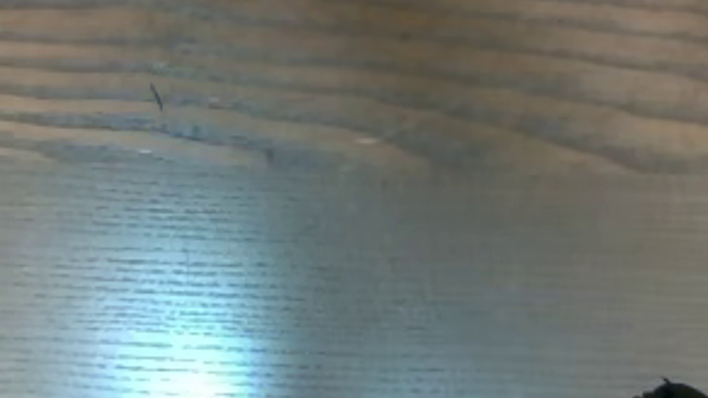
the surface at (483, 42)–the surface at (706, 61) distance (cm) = 8
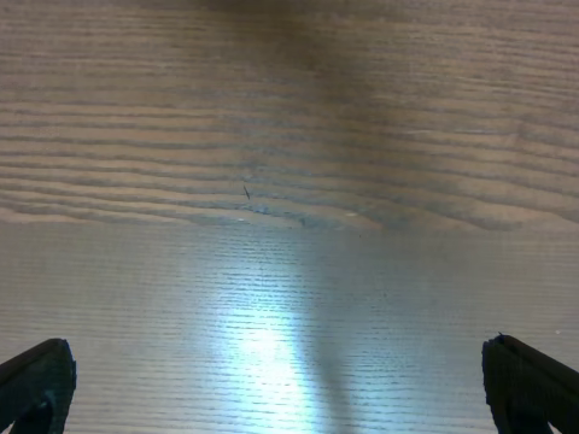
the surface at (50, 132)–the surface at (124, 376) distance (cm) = 19
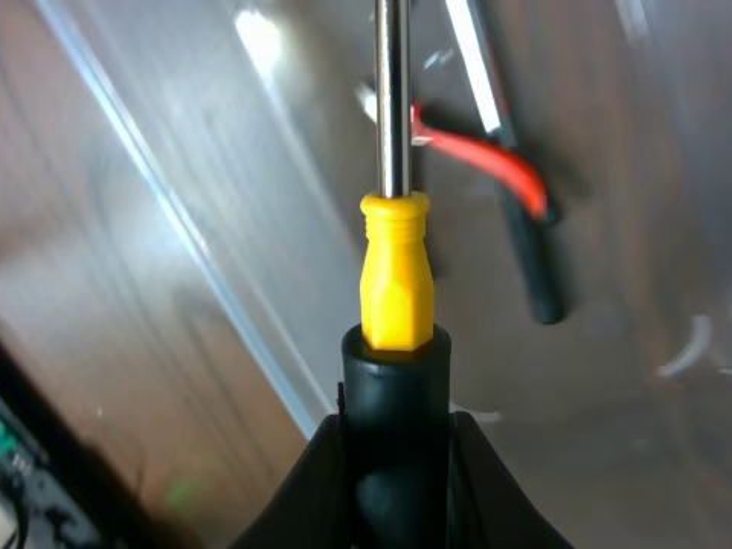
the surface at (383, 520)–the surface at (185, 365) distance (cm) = 27
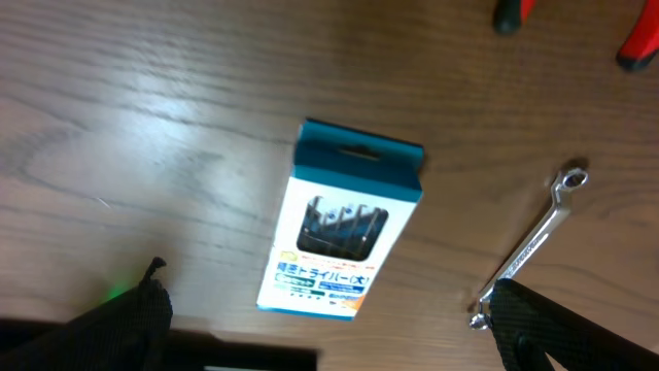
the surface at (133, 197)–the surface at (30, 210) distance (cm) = 7
